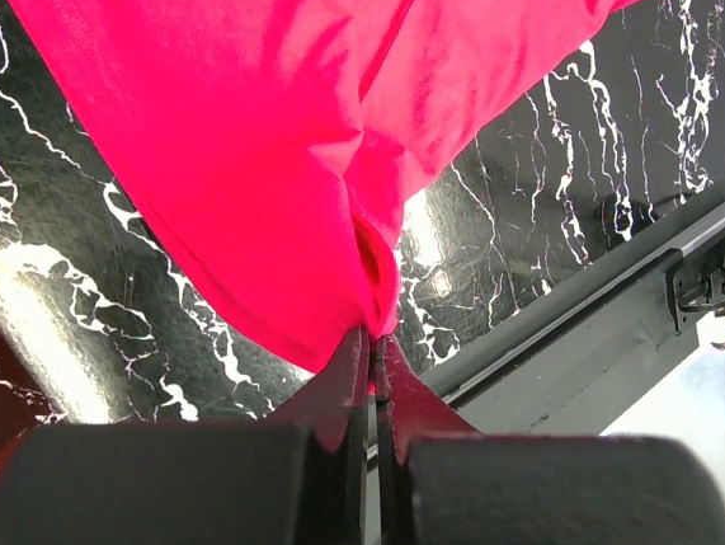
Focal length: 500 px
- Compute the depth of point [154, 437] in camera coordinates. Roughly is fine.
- Its depth is about 3 cm.
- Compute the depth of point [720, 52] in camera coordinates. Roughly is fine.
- Its depth is about 45 cm.
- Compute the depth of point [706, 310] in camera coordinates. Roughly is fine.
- Its depth is about 49 cm.
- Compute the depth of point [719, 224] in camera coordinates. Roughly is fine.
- Its depth is about 49 cm.
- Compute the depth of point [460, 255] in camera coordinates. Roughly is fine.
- Its depth is about 35 cm.
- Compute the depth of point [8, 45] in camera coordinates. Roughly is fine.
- Its depth is about 22 cm.
